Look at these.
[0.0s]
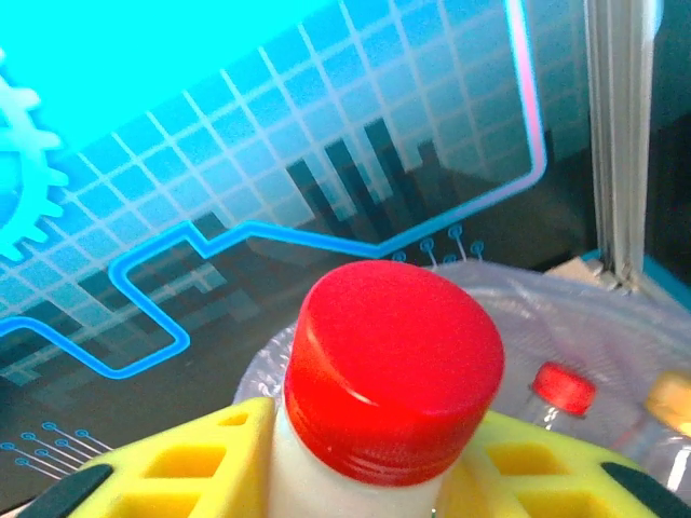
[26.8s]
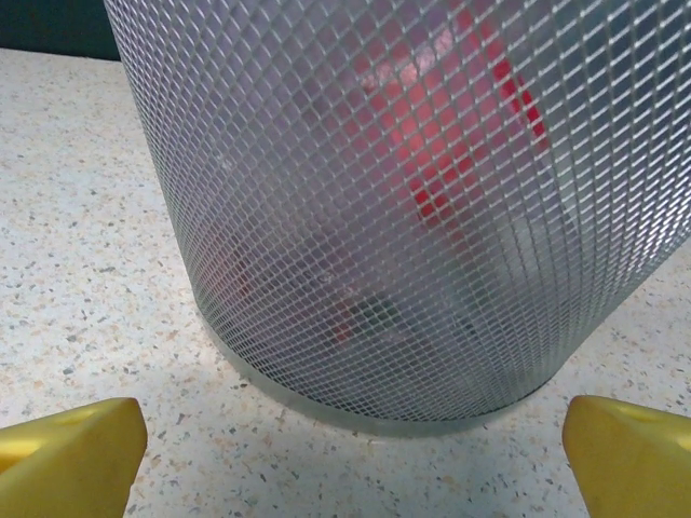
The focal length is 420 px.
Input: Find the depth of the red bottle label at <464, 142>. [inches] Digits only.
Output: 3.2
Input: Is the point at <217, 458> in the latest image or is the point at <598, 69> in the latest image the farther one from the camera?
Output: point at <217, 458> in the latest image
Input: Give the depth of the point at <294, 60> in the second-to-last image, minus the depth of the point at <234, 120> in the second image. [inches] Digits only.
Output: 10.5
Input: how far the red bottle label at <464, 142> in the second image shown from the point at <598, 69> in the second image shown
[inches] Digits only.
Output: 1.0
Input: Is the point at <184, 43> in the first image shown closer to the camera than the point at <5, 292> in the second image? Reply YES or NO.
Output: NO.
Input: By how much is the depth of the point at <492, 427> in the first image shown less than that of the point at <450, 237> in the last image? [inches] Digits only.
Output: 0.9
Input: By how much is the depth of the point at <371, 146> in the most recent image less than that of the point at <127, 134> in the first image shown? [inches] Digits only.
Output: 11.3
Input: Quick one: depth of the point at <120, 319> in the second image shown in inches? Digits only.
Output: 7.9
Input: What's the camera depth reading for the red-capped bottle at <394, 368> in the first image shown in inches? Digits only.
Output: 2.3
